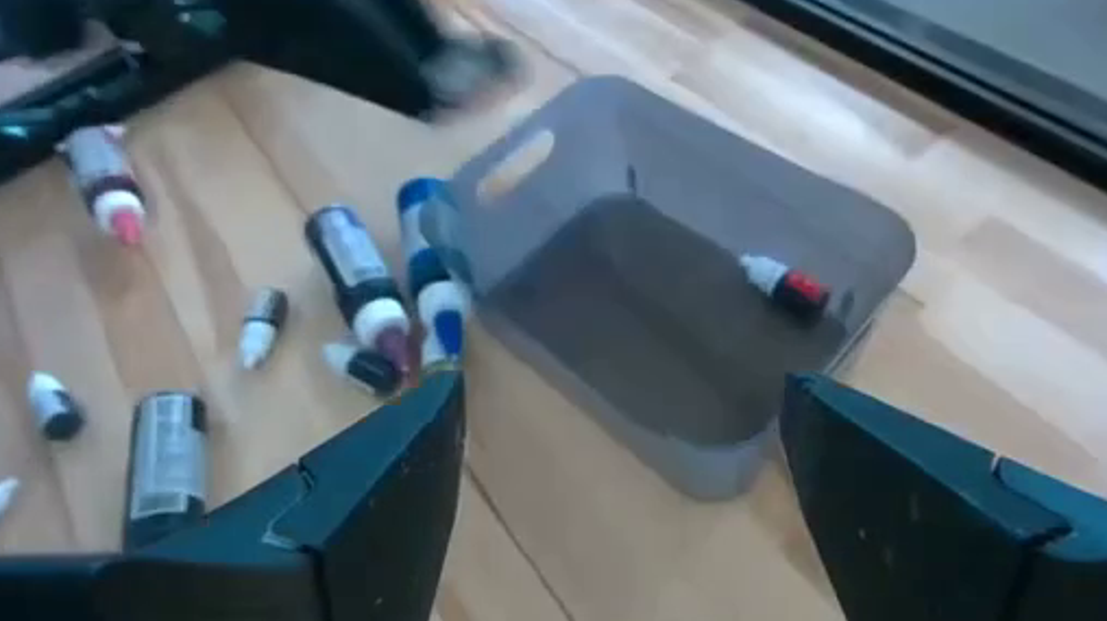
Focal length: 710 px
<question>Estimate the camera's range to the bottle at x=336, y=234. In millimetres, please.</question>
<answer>408 millimetres</answer>
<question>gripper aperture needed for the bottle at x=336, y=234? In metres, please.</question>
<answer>0.031 metres</answer>
